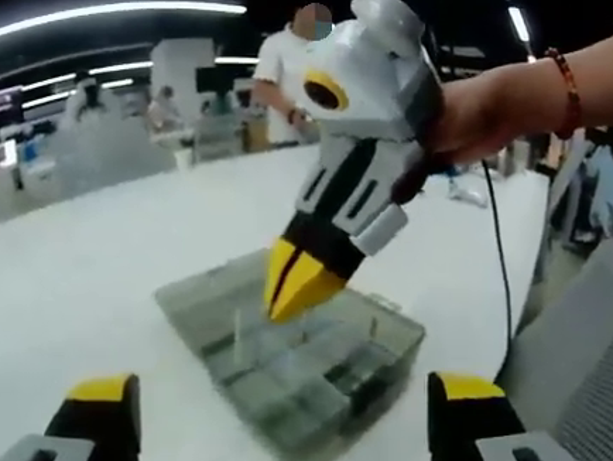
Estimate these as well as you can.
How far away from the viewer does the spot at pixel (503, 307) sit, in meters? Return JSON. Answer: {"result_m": 0.331}
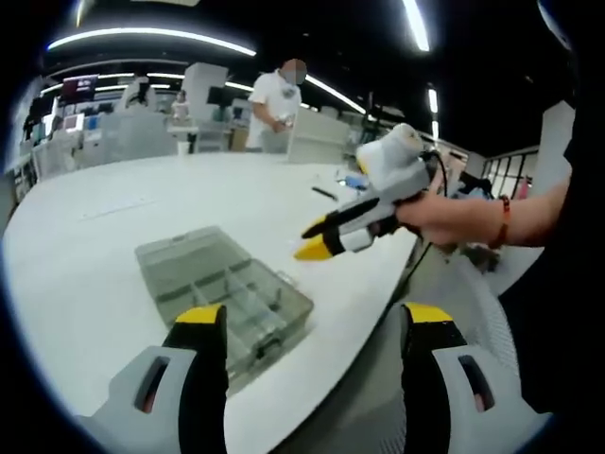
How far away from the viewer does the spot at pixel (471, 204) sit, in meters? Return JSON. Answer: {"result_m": 0.173}
